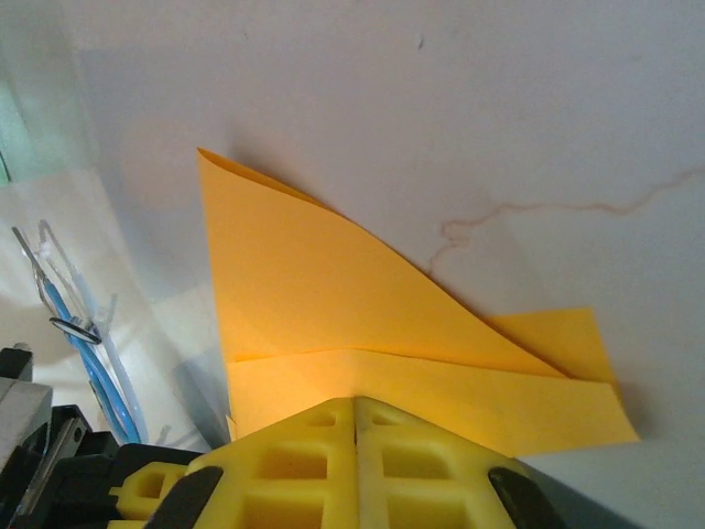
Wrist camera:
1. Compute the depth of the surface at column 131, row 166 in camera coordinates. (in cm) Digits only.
15.9
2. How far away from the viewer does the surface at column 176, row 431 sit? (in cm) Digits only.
28.2
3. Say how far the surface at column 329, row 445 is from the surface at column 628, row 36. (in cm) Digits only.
6.5
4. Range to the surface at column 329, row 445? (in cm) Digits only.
7.0
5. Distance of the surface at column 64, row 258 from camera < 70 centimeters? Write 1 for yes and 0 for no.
1
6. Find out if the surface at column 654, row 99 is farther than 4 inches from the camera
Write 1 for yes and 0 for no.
0
